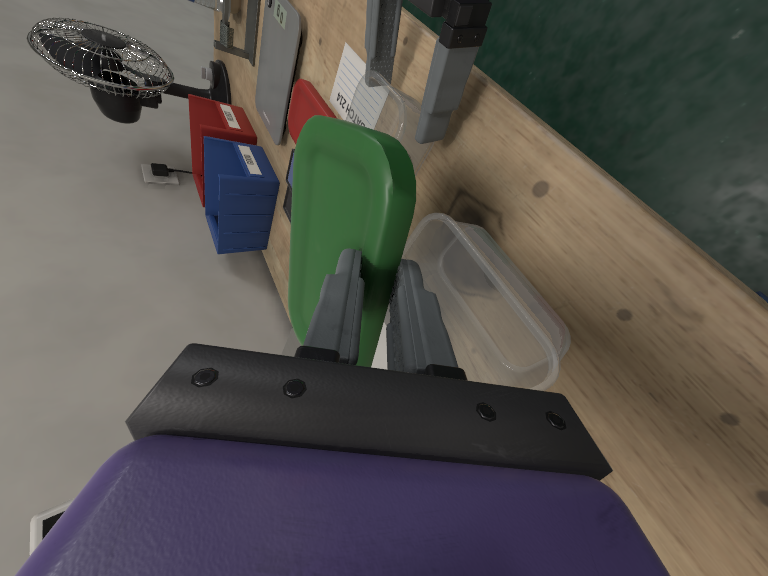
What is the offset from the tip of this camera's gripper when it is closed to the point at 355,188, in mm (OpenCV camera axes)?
(-10, -44, -12)

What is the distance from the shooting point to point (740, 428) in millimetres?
161

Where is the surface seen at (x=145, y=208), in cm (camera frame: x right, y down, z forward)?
(-66.3, -22.1, 77.2)

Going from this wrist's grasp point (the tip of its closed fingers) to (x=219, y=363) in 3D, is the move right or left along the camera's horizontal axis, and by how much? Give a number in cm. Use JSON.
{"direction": "left", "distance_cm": 3.1}

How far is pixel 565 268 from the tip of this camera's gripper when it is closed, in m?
0.161

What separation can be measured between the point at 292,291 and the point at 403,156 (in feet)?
0.467

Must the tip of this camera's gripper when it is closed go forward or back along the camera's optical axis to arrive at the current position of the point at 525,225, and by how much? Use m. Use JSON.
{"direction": "forward", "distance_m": 0.083}

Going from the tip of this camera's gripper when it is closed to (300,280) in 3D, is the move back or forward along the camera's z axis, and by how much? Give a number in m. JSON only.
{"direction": "forward", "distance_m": 0.062}

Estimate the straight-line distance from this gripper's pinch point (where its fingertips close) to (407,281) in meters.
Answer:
0.030

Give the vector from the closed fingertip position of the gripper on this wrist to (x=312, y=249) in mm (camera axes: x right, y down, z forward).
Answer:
(-45, -20, 38)

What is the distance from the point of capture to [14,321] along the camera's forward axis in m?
0.516

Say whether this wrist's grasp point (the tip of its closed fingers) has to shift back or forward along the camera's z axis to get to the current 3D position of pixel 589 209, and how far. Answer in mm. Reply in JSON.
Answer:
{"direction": "forward", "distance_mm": 47}

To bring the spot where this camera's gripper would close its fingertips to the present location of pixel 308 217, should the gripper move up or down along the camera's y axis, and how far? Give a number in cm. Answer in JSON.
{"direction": "up", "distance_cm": 4.1}

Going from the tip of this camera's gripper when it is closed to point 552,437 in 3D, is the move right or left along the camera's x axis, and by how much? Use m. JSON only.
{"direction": "right", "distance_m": 0.042}

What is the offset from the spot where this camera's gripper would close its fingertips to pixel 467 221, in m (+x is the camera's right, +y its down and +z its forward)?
(0.088, -0.060, 0.125)

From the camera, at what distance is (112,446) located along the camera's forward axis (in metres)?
0.475

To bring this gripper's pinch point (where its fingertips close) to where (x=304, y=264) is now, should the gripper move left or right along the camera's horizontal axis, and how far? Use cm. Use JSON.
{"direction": "left", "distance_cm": 5.5}

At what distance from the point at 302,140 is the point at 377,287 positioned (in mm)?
100

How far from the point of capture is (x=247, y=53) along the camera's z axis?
2.132 feet

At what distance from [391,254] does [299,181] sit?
87 millimetres
